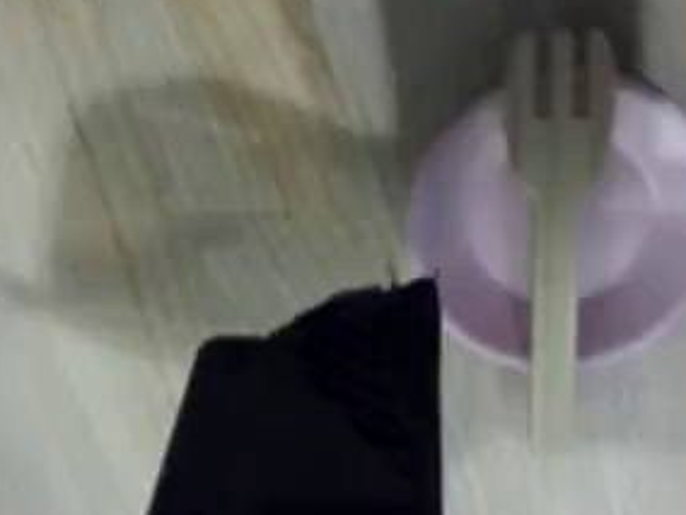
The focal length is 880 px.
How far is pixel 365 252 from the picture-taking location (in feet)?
0.75

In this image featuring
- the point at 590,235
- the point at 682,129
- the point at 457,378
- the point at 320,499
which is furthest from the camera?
the point at 457,378

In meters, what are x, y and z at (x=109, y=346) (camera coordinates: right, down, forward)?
(-0.062, 0.024, 0.245)

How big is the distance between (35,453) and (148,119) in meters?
0.10

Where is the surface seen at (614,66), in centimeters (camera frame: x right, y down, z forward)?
(6.1, -4.3, 19.0)

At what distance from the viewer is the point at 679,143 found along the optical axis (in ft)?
0.66

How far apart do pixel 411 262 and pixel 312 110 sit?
4.4 centimetres

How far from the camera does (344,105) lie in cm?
21.4

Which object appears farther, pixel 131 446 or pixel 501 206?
pixel 131 446

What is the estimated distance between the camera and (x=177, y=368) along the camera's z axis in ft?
0.81

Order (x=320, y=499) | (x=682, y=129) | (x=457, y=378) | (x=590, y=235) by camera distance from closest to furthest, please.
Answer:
1. (x=320, y=499)
2. (x=682, y=129)
3. (x=590, y=235)
4. (x=457, y=378)

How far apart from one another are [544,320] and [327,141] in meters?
0.07

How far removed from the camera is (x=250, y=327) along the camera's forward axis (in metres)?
0.24

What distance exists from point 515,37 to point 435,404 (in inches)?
3.66

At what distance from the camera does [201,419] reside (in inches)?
5.76

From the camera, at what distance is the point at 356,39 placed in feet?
0.68

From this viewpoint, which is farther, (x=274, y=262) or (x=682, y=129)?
(x=274, y=262)

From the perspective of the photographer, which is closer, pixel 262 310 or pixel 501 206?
pixel 501 206

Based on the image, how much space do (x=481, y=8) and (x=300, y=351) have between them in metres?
0.09

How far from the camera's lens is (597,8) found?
0.657ft

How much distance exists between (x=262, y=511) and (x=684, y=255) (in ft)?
0.45

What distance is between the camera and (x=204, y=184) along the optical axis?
22.4cm

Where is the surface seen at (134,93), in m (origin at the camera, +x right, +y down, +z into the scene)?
(-0.049, -0.039, 0.215)
